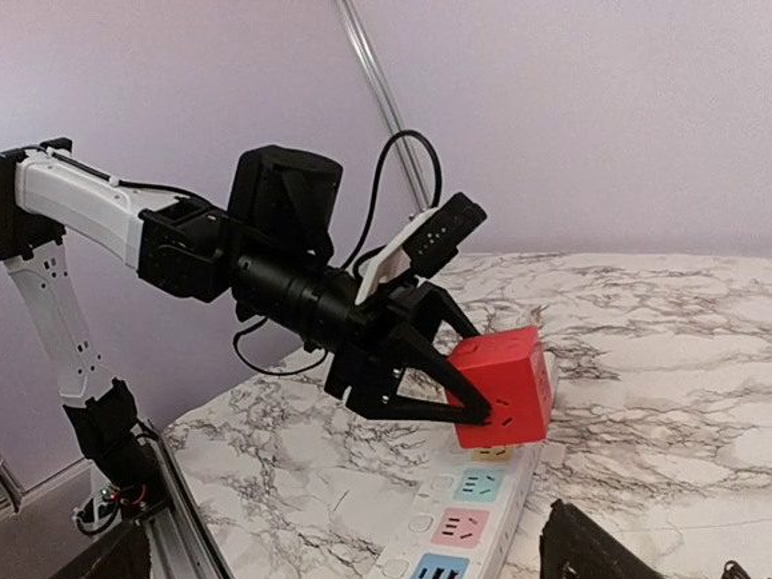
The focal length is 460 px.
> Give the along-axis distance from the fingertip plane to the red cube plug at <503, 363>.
6.2 inches
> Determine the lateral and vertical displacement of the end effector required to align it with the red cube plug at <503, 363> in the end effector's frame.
3.9 inches to the right; 2.0 inches down
